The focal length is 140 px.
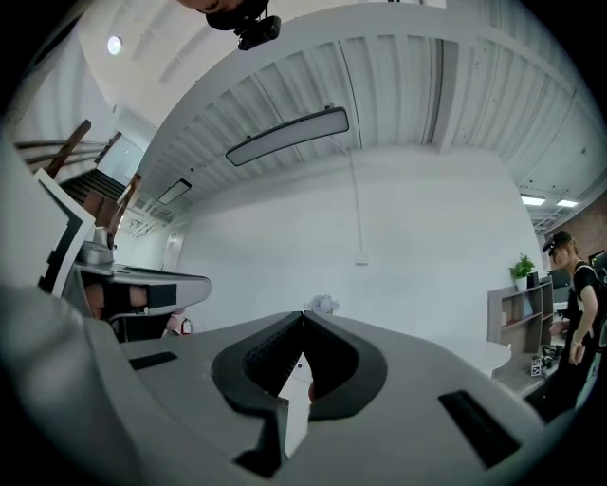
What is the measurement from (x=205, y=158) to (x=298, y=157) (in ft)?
4.325

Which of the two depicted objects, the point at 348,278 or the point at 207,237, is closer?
the point at 348,278

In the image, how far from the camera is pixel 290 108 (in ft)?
3.546

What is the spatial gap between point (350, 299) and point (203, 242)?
2163 mm

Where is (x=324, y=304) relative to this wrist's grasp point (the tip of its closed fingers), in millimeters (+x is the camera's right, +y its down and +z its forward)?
(84, 180, 396)

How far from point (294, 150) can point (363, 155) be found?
2.665 ft

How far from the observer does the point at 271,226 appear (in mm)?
1517

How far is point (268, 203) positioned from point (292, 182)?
37.8 cm

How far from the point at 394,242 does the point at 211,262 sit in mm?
2087

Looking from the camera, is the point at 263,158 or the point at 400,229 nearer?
the point at 400,229

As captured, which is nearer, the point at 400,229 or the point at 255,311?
the point at 400,229

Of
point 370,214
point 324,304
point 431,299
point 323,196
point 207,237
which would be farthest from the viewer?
point 207,237

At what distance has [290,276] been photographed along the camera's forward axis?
123.6 cm

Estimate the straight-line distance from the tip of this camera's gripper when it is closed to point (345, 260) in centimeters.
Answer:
106.2

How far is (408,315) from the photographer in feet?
2.619

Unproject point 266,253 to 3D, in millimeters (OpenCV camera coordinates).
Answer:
(-371, 129, 1414)

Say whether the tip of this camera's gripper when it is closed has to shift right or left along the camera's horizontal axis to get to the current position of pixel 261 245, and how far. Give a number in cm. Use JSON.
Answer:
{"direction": "left", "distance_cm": 44.3}

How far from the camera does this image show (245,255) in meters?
1.518

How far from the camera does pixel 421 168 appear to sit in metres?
1.104

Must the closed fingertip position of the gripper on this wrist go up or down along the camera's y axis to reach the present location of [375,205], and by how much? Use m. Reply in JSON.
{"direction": "up", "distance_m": 0.366}

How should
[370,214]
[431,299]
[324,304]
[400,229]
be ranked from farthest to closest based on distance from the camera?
[370,214] → [400,229] → [431,299] → [324,304]

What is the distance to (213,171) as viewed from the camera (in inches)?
73.84

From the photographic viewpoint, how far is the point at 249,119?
1.177 m

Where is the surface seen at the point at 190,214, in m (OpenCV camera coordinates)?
(-2.392, -0.569, 2.534)

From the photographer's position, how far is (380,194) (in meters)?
1.184

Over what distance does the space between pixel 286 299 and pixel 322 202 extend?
3.160 feet

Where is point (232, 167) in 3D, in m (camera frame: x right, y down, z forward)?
(-1.028, -1.065, 1.824)
